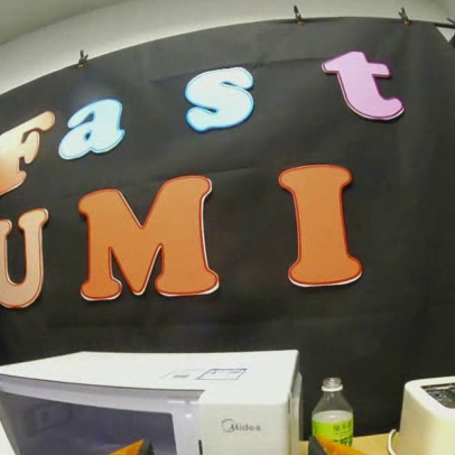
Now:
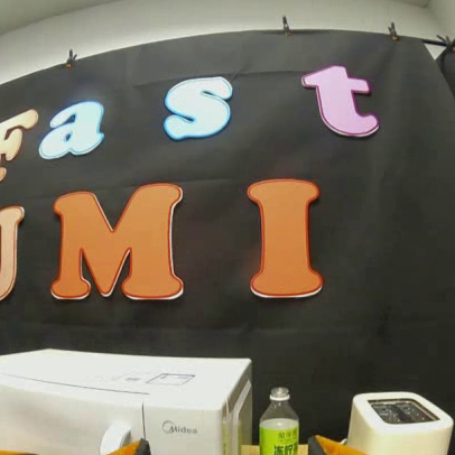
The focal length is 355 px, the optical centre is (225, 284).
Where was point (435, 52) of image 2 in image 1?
[447, 34]
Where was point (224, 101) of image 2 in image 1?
[246, 91]
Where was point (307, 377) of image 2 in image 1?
[352, 366]
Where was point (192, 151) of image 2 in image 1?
[217, 142]
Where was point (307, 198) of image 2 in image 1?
[340, 183]
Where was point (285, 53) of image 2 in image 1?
[300, 41]
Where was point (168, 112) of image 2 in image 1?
[189, 105]
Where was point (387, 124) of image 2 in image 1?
[411, 107]
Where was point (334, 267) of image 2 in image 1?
[372, 252]
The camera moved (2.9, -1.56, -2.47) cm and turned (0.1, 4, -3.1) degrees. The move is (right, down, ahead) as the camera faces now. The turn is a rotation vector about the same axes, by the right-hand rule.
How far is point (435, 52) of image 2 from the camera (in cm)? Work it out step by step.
Match in image 1: (447, 34)
Lens distortion: too large to triangulate
Depth by eye ~ 76.4 cm
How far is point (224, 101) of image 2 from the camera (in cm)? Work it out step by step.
Match in image 1: (246, 91)
Lens distortion: too large to triangulate
Depth by eye ~ 79.3 cm
